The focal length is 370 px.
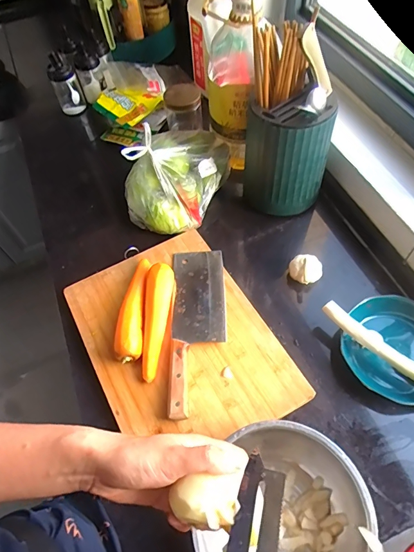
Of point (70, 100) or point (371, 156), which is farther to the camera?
point (70, 100)

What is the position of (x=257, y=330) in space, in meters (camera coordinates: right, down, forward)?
(0.082, 0.088, 0.604)

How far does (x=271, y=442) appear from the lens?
1.634 feet

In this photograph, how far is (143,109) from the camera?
2.907 feet

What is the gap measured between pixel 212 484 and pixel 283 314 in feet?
1.29

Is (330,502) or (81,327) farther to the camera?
(81,327)

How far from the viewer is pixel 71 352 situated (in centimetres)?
61.9

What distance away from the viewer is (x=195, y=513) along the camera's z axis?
0.27m

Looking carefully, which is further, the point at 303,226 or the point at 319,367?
the point at 303,226

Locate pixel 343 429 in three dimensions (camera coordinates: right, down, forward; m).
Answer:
(0.198, 0.222, 0.538)

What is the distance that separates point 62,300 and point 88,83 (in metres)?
0.64

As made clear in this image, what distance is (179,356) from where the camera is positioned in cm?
55.9

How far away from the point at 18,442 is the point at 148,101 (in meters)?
0.84

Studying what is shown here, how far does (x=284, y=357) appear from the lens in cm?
57.6

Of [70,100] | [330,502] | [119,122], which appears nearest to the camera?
[330,502]

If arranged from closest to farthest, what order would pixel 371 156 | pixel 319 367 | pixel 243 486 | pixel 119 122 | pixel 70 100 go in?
1. pixel 243 486
2. pixel 319 367
3. pixel 371 156
4. pixel 119 122
5. pixel 70 100

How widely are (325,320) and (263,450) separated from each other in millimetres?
254

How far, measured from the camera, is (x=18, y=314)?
1.51 metres

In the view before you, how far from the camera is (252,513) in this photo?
0.27 meters

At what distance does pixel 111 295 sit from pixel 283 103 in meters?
0.44

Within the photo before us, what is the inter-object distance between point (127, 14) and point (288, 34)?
0.63 m

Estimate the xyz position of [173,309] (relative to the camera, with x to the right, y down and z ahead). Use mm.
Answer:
(-56, 55, 616)

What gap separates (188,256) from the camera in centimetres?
69.0
